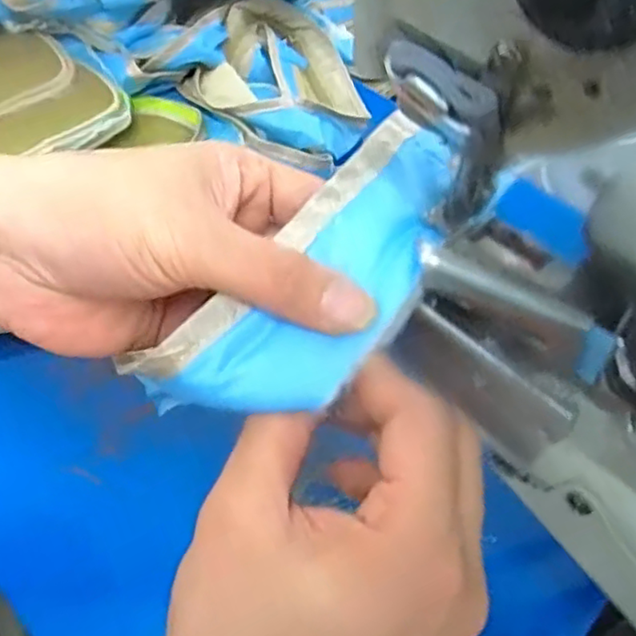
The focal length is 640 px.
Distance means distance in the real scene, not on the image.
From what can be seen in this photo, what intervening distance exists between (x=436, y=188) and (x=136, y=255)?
0.112m

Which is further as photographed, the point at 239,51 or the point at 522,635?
the point at 239,51

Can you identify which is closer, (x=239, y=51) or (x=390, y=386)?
(x=390, y=386)

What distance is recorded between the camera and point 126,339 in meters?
0.231

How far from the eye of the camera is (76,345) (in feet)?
0.730

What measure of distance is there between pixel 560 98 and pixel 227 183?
0.399 feet

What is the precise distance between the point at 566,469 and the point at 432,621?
7.3cm

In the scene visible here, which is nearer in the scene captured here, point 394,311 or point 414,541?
point 414,541

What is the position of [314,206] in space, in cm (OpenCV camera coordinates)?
(-0.1, -4.0, 22.7)

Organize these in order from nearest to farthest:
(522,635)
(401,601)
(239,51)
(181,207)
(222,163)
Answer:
(401,601) → (181,207) → (222,163) → (522,635) → (239,51)

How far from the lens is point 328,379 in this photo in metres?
0.206

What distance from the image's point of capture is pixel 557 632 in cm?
38.5

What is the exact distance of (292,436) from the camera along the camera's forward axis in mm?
207

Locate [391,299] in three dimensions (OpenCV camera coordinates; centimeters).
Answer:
(2.4, -0.6, 21.3)

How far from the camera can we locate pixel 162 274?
196 millimetres

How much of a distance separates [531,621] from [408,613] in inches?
10.38

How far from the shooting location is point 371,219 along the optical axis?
0.740 ft

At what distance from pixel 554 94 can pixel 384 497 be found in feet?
0.376

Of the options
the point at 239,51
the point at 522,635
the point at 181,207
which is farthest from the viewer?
the point at 239,51

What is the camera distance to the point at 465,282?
0.208 metres

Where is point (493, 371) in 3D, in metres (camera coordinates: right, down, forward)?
(0.059, 0.018, 0.214)

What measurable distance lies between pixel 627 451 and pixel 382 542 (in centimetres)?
8.4

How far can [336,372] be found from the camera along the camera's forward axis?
20.6 cm
